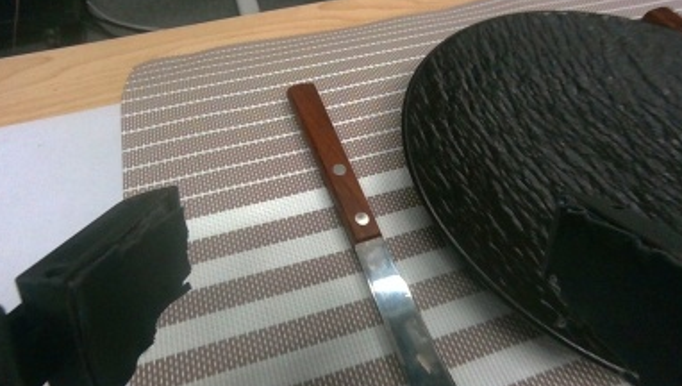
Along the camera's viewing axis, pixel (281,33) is 28.3 centimetres out.
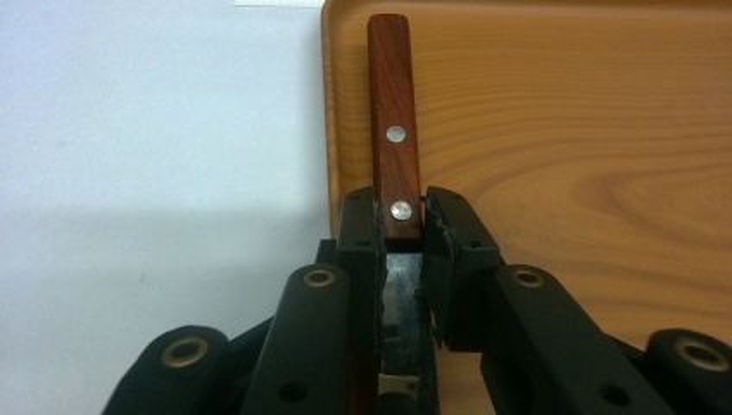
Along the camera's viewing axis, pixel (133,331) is 10.5 centimetres out.
